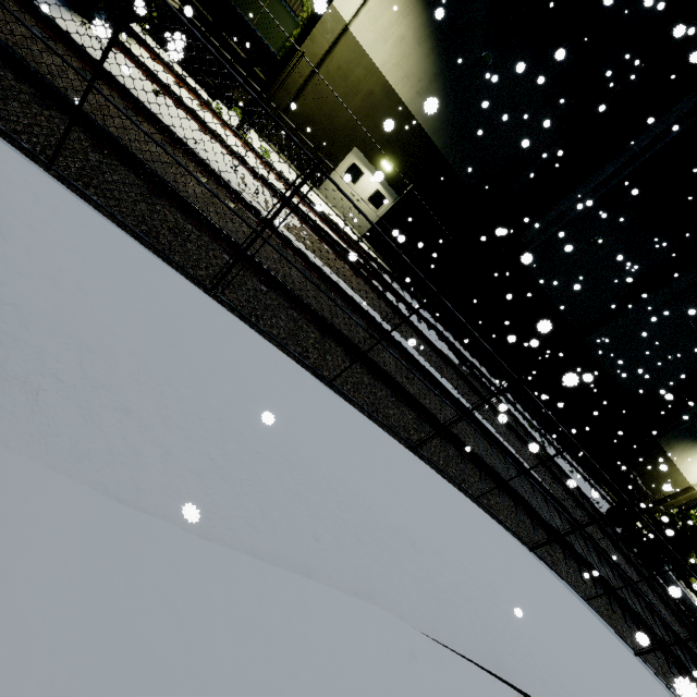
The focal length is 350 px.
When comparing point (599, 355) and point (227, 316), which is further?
point (599, 355)

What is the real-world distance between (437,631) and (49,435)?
4312 millimetres

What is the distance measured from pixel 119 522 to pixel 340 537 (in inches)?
85.9

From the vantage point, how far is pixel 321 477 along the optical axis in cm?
384

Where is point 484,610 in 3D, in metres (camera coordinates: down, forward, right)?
(3.49, 4.64, 1.81)

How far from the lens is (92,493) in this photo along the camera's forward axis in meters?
2.06

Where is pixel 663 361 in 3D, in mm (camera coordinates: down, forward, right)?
(774, 21531, 19479)

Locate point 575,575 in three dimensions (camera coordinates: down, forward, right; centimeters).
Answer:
(527, 809, 527)

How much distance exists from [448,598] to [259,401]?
3.33m

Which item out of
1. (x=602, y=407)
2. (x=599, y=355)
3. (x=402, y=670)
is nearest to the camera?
(x=402, y=670)

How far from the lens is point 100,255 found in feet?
11.6

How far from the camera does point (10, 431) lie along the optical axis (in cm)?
224

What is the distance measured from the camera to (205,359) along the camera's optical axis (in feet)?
12.2

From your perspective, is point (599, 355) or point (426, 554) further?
point (599, 355)

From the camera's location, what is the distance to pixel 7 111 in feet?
11.5

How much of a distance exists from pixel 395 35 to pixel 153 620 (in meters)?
17.8

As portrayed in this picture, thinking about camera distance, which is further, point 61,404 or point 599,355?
point 599,355

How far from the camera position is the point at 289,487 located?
3.44 meters

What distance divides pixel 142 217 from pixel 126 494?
312 centimetres

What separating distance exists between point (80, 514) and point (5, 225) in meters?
2.62

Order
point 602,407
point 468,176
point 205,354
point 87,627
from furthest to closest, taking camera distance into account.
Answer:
point 602,407 → point 468,176 → point 205,354 → point 87,627

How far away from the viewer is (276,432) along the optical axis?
3785 mm

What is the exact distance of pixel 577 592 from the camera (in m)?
7.48
